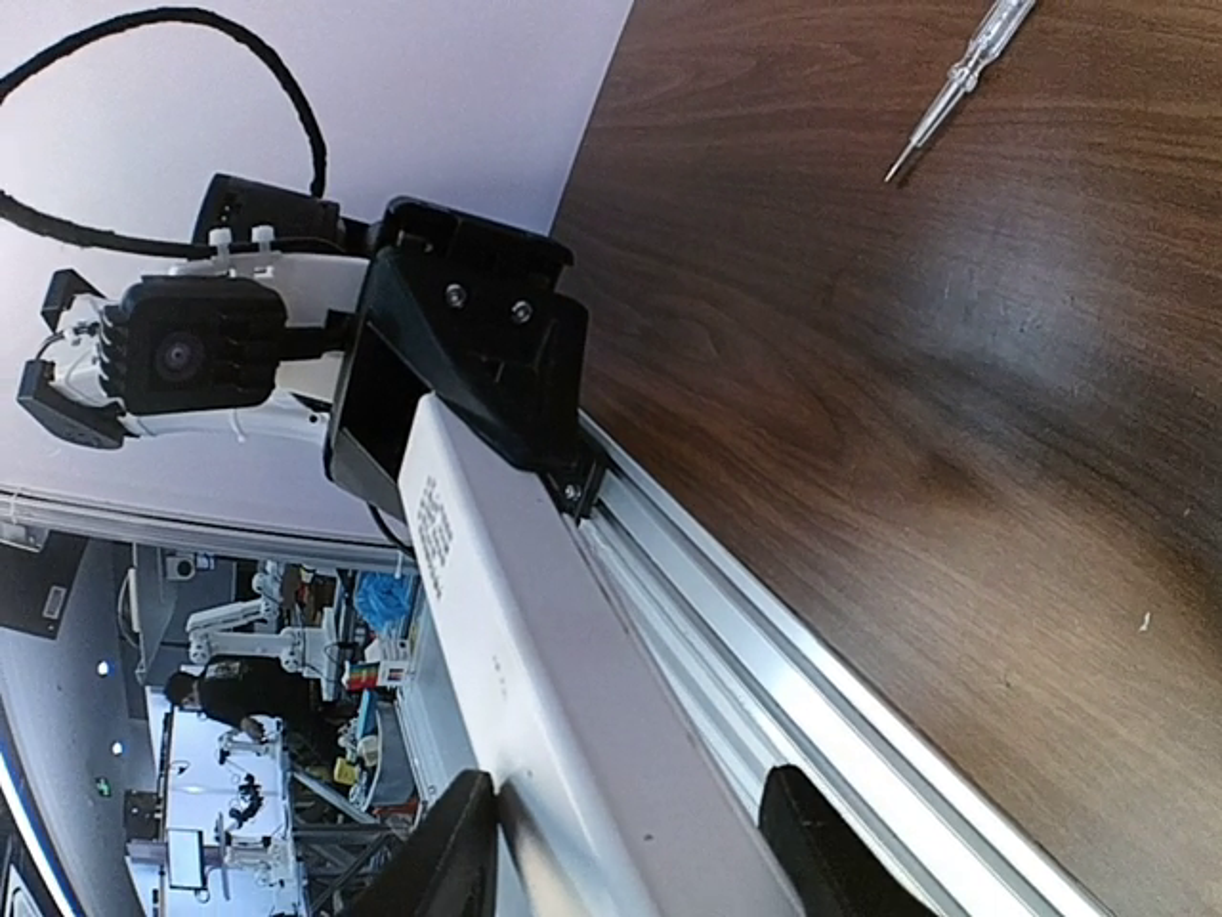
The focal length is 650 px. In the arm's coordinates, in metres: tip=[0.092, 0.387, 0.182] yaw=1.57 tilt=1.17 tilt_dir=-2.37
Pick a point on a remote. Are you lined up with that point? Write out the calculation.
Remote: at (518, 633)
Where the gripper would land if lowered vertically: (631, 802)
Gap right in the image ~ -0.003 m
Gap up in the image ~ 0.027 m
Image right, in the arm's axes = (cos(yaw), sin(yaw)) = (cos(1.57), sin(1.57)) = (0.001, 1.000)
Image up, in the arm's axes = (-sin(yaw), cos(yaw)) = (-1.000, 0.001)
Move = gap right * image right + gap up * image up = -0.003 * (0.001, 1.000) + 0.027 * (-1.000, 0.001) = (-0.027, -0.003) m
New position = tip + move = (0.092, 0.387) + (-0.027, -0.003) = (0.065, 0.384) m
Length of the move = sqrt((-0.027)**2 + (-0.003)**2) = 0.027 m
Lined up (within 0.02 m)? 0.027 >= 0.02, so no
